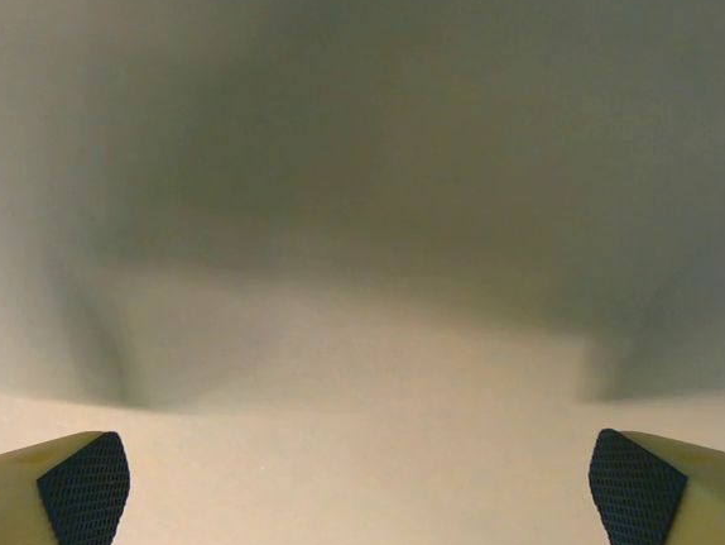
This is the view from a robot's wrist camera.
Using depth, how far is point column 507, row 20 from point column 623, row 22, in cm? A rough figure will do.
2 cm
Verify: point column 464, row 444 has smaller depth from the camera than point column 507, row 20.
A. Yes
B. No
B
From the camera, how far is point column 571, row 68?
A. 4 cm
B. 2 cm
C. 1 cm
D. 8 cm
D
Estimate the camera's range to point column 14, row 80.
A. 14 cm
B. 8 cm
B
